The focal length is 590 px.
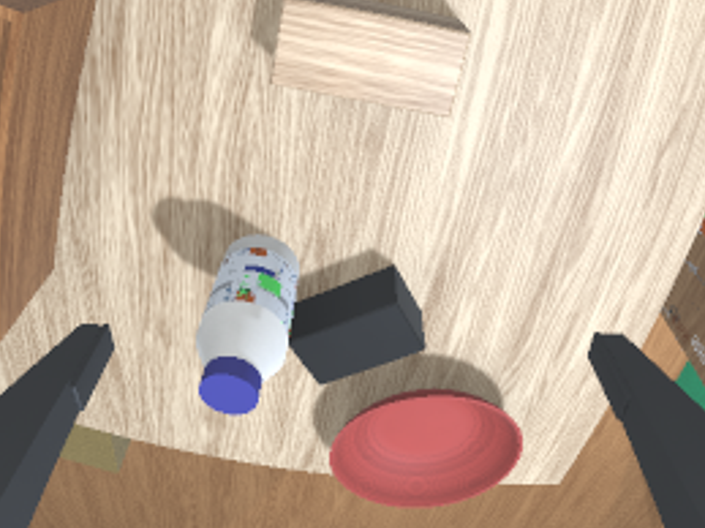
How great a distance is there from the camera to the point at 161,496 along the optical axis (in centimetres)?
208.0

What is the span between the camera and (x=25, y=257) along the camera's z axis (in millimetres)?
323

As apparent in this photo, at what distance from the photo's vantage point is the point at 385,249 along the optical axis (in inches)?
14.48

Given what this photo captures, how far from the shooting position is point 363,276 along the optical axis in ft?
1.247

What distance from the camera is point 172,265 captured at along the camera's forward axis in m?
0.380

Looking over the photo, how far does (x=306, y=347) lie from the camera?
0.361 meters

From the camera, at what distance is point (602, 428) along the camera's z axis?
1.811 m

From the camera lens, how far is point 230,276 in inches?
13.00
